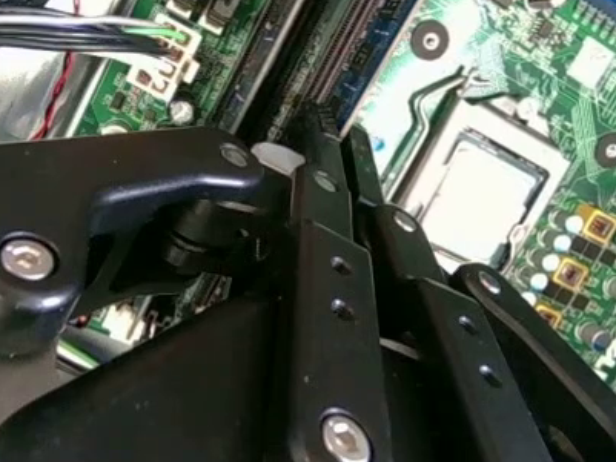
What is the distance between the camera and the spot at pixel column 512, row 258? Use centimeters.
20.3 centimeters
From where this photo was taken, how far away is the spot at pixel column 424, row 336? Use centimeters.
9.8 centimeters
What's the depth of the spot at pixel column 559, row 40 in this frame? Use centimeters.
18.9 centimeters
Depth estimate for the spot at pixel column 304, row 100, please. Use centimeters.
17.2 centimeters
Please tell me the depth of the spot at pixel column 567, row 201 as seen from the camera. Use centimeters.
20.7 centimeters
